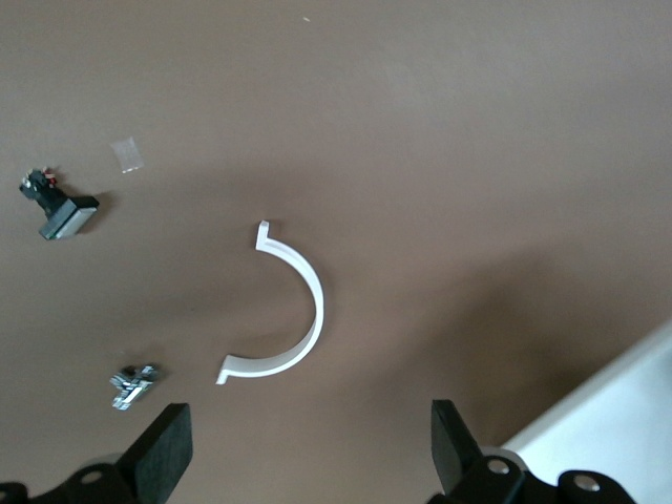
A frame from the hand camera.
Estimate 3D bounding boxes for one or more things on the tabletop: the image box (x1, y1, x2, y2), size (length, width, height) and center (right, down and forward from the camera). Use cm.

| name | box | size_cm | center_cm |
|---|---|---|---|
| black electronic component | [20, 168, 99, 239] | [7.0, 5.1, 3.0] | [-27.6, -4.6, 39.9] |
| white curved plastic part | [216, 220, 324, 384] | [19.1, 9.5, 2.0] | [-6.1, 6.9, 44.9] |

